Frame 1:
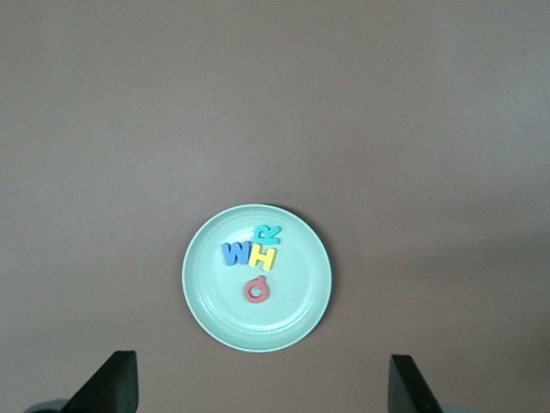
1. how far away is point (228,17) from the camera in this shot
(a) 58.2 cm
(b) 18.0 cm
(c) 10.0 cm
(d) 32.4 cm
a
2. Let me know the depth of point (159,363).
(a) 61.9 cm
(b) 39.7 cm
a
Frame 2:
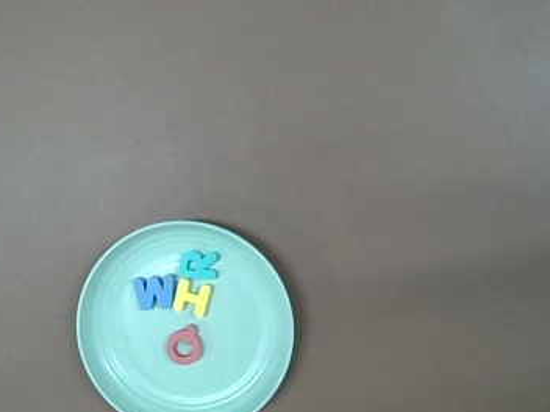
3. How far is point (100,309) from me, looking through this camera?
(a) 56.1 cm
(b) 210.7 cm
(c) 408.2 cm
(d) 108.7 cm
a
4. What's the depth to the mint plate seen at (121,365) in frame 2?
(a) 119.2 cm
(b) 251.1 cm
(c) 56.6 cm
c
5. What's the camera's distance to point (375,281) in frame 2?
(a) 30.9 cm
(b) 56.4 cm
b
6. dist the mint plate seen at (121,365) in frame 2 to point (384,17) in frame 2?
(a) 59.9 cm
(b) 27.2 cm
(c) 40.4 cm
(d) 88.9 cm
c
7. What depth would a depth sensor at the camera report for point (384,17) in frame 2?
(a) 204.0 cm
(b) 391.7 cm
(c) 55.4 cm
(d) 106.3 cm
c
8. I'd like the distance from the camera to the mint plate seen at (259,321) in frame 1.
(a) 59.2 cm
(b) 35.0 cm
a
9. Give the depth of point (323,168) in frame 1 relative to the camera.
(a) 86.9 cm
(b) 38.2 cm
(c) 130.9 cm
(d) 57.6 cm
d
